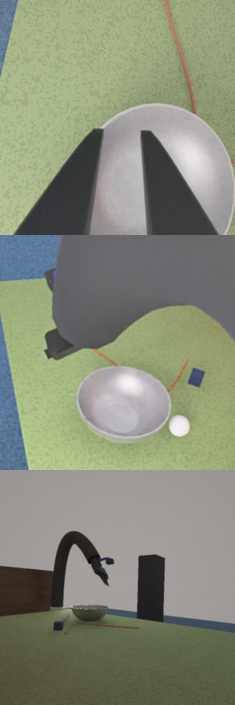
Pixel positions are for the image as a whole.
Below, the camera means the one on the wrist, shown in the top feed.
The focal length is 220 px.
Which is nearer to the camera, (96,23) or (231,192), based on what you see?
(231,192)

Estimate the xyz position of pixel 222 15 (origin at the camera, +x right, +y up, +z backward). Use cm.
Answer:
(16.4, 16.1, -35.1)

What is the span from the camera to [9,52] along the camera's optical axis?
10.49 inches

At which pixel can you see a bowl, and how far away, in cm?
(185, 151), 28.5 cm

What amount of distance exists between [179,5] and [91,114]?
0.212 m

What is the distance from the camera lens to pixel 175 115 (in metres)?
0.257

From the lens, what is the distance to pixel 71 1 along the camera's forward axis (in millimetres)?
293

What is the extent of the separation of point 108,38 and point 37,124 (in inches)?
5.73

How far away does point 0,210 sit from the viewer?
0.245 metres

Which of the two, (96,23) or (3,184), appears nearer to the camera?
(3,184)

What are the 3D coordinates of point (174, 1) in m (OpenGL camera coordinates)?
(0.085, 0.173, -0.332)

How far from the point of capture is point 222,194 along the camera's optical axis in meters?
0.259

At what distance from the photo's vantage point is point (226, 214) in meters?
0.246

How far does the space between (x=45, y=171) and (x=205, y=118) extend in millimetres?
228

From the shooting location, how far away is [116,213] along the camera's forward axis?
10.55 inches

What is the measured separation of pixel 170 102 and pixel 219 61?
10.9 centimetres

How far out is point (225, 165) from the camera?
0.834 ft
